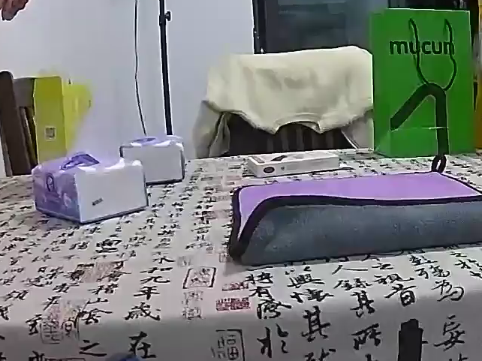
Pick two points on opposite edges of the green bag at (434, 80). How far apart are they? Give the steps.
Actual span ≈ 18.6 cm
Edge pixels: (373, 84), (473, 79)
Span in pixels = √((473 - 373)² + (84 - 79)²) = 100 px
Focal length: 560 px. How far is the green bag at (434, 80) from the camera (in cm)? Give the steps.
Distance from the camera = focal length × actual span / span in pixels = 560 × 18.6 / 100 = 104.2 cm
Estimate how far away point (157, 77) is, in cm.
204.7
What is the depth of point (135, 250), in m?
0.495
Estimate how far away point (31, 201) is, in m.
0.754
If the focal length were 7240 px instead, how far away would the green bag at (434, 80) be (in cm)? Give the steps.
Distance from the camera = focal length × actual span / span in pixels = 7240 × 18.6 / 100 = 1346.6 cm
